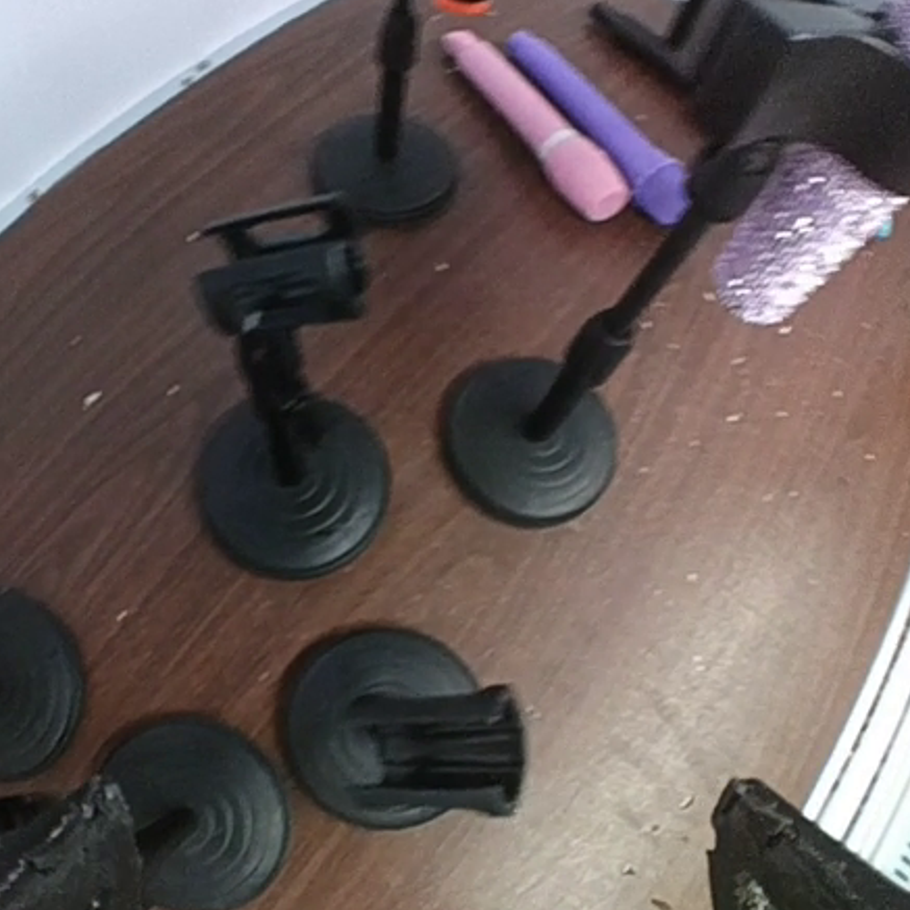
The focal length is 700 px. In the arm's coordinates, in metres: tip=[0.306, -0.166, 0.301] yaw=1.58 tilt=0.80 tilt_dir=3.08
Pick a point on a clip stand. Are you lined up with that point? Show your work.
Clip stand: pixel (396, 742)
Where the gripper would land if it went straight down: (401, 783)
Offset right in the image: about -0.001 m
Offset up in the image: about 0.012 m
Image right, in the arm's axes = (cos(yaw), sin(yaw)) = (cos(1.58), sin(1.58)) = (-0.009, 1.000)
Image up, in the arm's axes = (-sin(yaw), cos(yaw)) = (-1.000, -0.009)
Move = offset right * image right + offset up * image up = -0.001 * (-0.009, 1.000) + 0.012 * (-1.000, -0.009) = (-0.012, -0.001) m
Goal = tip + move = (0.306, -0.166) + (-0.012, -0.001) = (0.294, -0.167) m
Length of the move = sqrt((-0.012)^2 + (-0.001)^2) = 0.012 m
Lined up (within 0.02 m)? 0.012 < 0.02, so yes
